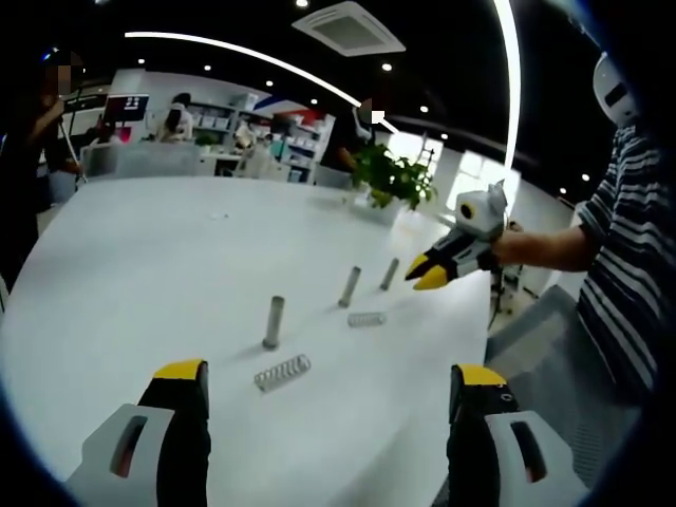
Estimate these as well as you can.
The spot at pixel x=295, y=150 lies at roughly 483.2 cm from the camera.
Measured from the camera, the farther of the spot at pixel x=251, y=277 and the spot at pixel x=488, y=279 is the spot at pixel x=488, y=279.
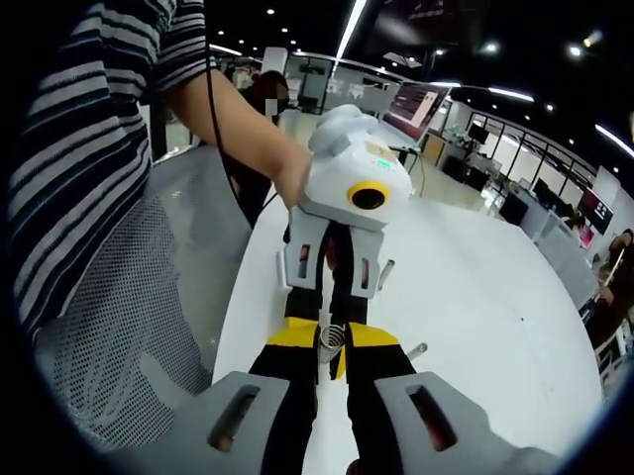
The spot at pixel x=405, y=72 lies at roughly 417.8 cm from the camera.
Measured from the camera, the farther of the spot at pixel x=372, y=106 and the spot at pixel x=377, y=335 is the spot at pixel x=372, y=106.
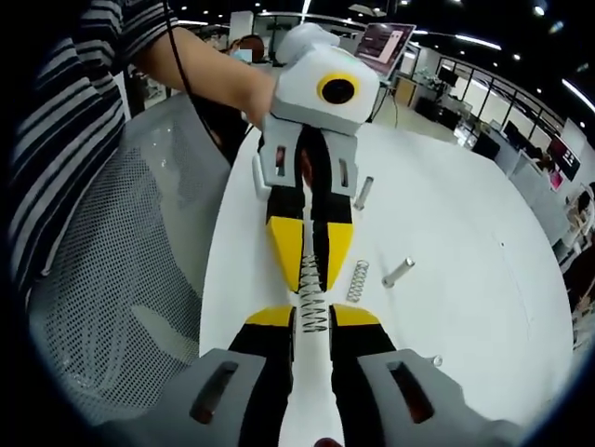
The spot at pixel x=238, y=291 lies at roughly 20.1 cm from the camera.
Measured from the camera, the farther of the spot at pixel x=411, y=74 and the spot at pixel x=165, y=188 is the spot at pixel x=411, y=74.
